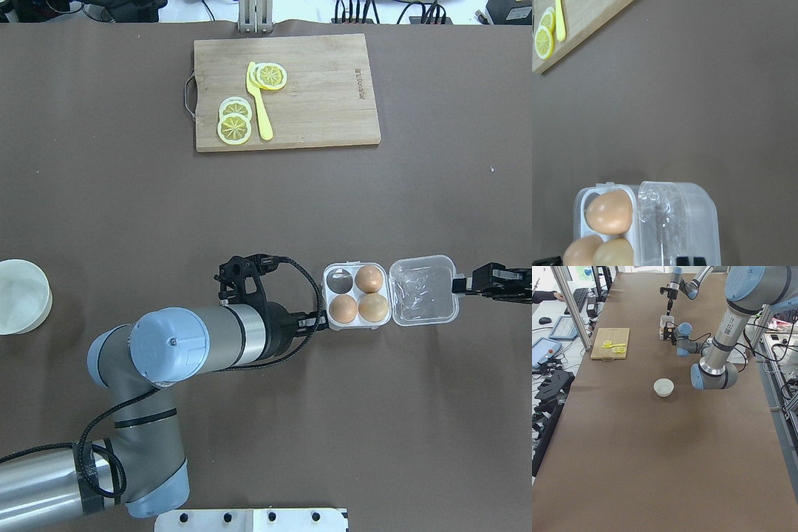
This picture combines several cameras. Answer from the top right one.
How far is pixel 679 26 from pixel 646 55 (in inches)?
2.16

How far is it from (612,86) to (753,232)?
254mm

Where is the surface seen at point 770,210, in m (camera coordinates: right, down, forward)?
(0.083, 0.061, 0.201)

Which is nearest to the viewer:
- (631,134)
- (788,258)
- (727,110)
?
(788,258)

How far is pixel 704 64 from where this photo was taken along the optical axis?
259mm

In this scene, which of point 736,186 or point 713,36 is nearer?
point 736,186

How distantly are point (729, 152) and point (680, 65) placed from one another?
0.367 ft

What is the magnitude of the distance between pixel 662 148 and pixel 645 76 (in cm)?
9.4

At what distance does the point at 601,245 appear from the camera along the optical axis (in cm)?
25.6

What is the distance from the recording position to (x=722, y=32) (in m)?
0.249

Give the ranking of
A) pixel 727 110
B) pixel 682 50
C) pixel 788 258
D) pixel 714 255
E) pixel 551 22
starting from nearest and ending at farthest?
1. pixel 788 258
2. pixel 714 255
3. pixel 727 110
4. pixel 682 50
5. pixel 551 22

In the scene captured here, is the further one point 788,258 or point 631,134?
point 631,134

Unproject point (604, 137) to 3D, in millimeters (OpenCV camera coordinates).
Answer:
(-84, 6, 356)

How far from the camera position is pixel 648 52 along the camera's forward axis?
1.039 feet

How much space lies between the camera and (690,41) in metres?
0.274

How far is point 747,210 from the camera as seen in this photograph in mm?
213

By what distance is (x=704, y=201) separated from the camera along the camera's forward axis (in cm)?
22.0

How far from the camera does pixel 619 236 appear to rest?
25.4 cm

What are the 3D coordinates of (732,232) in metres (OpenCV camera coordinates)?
(0.058, 0.084, 0.218)

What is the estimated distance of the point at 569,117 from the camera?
16.78 inches

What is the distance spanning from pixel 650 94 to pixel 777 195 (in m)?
0.177

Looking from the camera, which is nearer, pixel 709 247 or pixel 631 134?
pixel 709 247

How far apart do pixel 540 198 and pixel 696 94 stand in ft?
1.187
